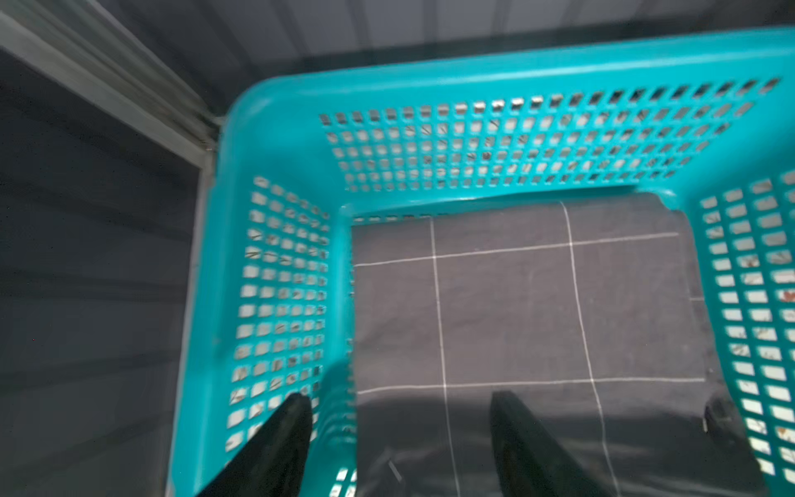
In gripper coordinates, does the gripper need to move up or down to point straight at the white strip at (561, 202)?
up
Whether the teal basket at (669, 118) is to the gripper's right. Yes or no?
yes
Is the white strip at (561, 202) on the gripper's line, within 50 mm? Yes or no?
no
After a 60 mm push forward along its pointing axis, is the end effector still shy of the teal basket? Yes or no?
yes
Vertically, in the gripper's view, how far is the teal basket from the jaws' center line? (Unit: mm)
78 mm up
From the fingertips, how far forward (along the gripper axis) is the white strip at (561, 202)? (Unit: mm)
143 mm
